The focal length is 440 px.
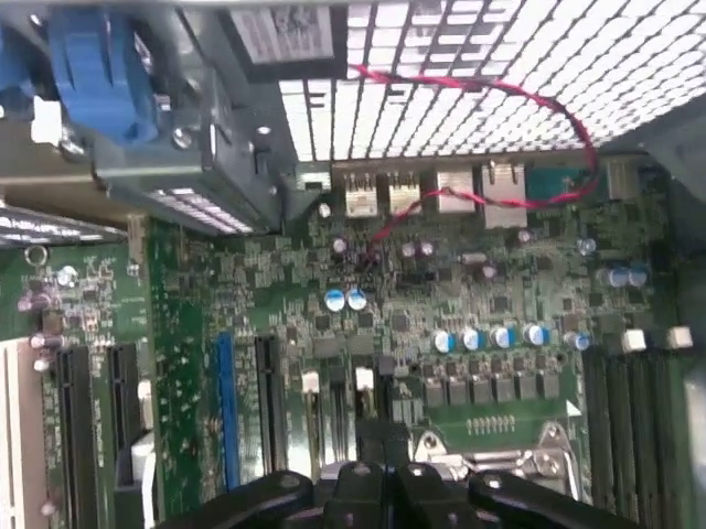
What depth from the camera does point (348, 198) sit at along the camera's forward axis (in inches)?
6.97

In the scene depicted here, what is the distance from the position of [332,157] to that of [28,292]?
14.4 cm

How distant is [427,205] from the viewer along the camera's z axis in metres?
0.176

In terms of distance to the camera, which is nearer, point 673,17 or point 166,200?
point 673,17

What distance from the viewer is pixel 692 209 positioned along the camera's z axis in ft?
0.610

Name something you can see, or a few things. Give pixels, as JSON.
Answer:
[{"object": "red-and-black wire", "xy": [485, 83]}]

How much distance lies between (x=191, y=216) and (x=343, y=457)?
0.396ft

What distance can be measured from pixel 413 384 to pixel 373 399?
0.77 inches

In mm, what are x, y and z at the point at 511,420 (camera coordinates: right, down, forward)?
(71, 66, 193)

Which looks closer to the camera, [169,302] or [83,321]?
[169,302]

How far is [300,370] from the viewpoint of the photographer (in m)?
0.189

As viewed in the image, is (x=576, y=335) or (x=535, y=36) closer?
(x=535, y=36)

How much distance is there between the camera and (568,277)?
0.197 meters

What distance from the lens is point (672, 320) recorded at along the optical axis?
198 millimetres

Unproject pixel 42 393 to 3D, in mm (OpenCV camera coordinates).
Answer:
(-130, 52, 182)

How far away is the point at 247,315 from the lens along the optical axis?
0.190 metres

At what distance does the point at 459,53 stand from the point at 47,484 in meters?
0.220

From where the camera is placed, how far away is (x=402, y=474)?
0.377 ft
